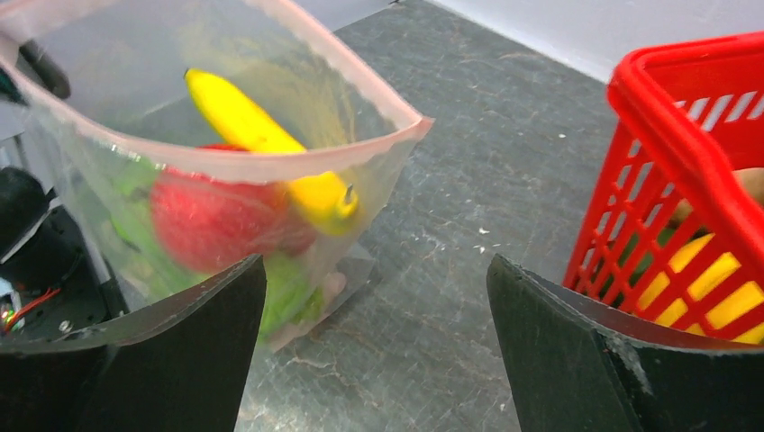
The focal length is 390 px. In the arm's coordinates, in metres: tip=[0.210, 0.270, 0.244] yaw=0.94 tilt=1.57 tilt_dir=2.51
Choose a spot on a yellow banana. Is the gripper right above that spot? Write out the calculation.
Yellow banana: at (324, 198)
Where the gripper would land: (391, 408)
Offset right in the image ≈ -0.028 m
Offset up in the image ≈ 0.052 m
Image right, in the arm's axes = (cos(yaw), sin(yaw)) = (cos(0.94), sin(0.94)) = (0.590, 0.808)
Image up, in the arm's axes = (-sin(yaw), cos(yaw)) = (-0.808, 0.590)
Move = offset right · image right + offset up · image up = -0.028 · (0.590, 0.808) + 0.052 · (-0.808, 0.590) = (-0.059, 0.008) m
Target = tip + move = (0.210, 0.270) + (-0.059, 0.008) = (0.151, 0.278) m
Length of the move = √((-0.059)² + 0.008²) = 0.060 m
Lined up (within 0.02 m)? 0.060 ≥ 0.02, so no
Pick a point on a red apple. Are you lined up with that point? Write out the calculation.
Red apple: at (218, 220)
Where the gripper would land: (391, 408)
Offset right in the image ≈ -0.085 m
Offset up in the image ≈ 0.045 m
Image right, in the arm's axes = (cos(yaw), sin(yaw)) = (cos(0.94), sin(0.94)) = (0.590, 0.808)
Image up, in the arm's axes = (-sin(yaw), cos(yaw)) = (-0.808, 0.590)
Move = offset right · image right + offset up · image up = -0.085 · (0.590, 0.808) + 0.045 · (-0.808, 0.590) = (-0.087, -0.042) m
Target = tip + move = (0.210, 0.270) + (-0.087, -0.042) = (0.123, 0.228) m
Length of the move = √((-0.087)² + (-0.042)²) = 0.097 m
Lined up (within 0.02 m)? 0.097 ≥ 0.02, so no
